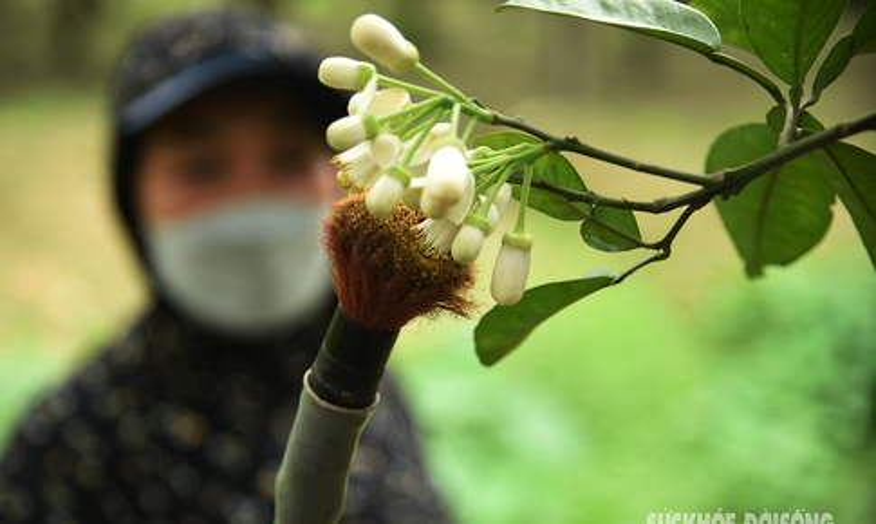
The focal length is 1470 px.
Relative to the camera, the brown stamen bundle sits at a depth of 49.0 centimetres.
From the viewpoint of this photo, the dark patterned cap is 138.0 centimetres away.
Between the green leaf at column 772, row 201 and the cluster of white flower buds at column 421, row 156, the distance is 19.1 centimetres.
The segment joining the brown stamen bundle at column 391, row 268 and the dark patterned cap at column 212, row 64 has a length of 93.1 centimetres.
